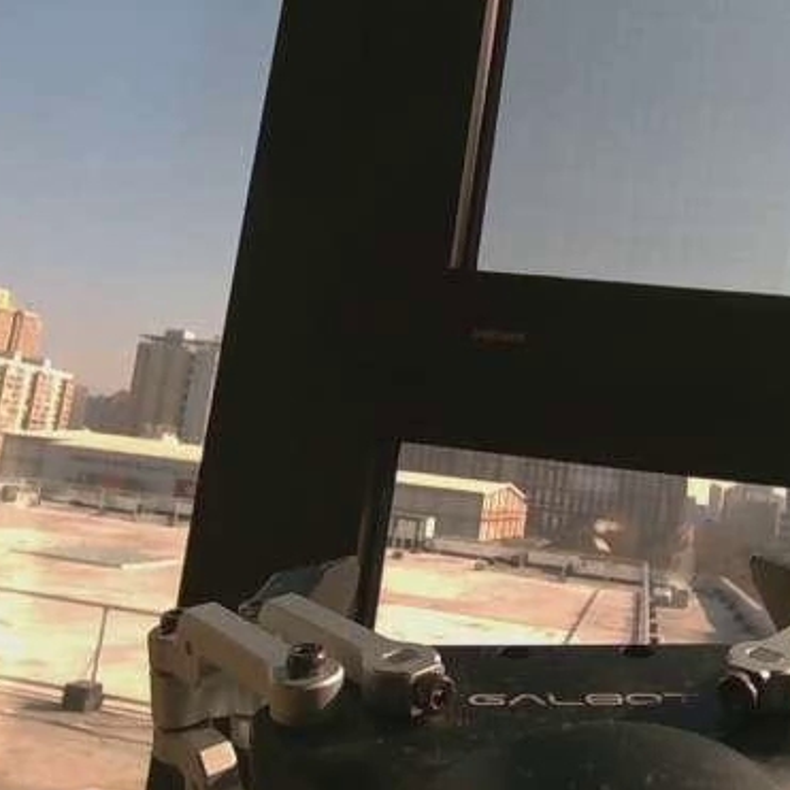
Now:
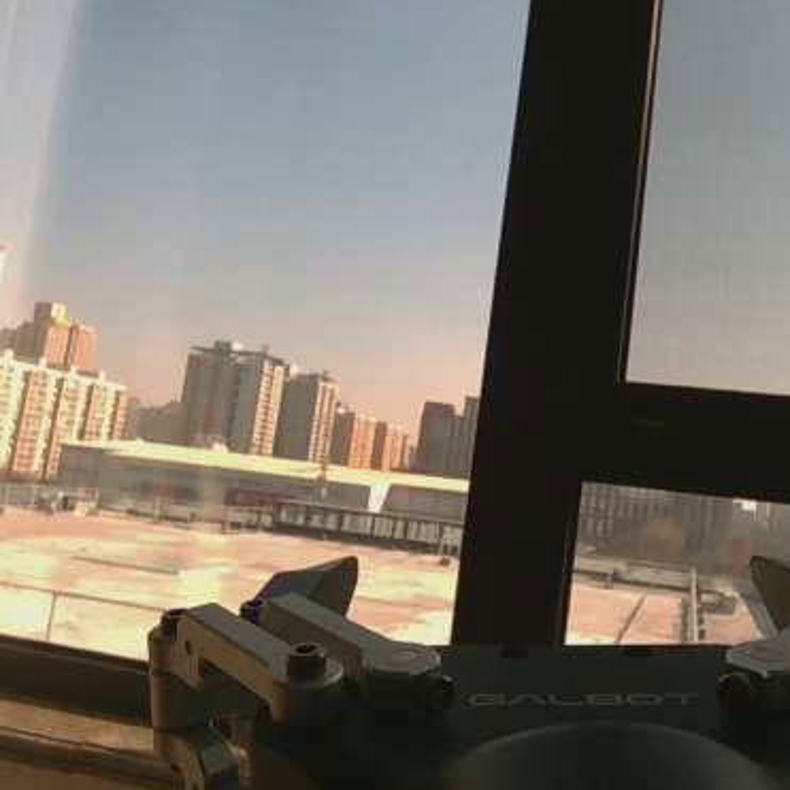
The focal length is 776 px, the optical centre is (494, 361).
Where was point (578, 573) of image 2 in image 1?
[529, 567]
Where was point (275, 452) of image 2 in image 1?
hidden
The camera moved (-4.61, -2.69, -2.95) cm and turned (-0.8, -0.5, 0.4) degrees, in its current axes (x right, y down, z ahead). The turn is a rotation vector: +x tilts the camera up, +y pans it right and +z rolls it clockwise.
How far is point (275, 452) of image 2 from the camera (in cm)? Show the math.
In image 1: hidden, so can't triangulate
Depth by eye ≈ 95.5 cm
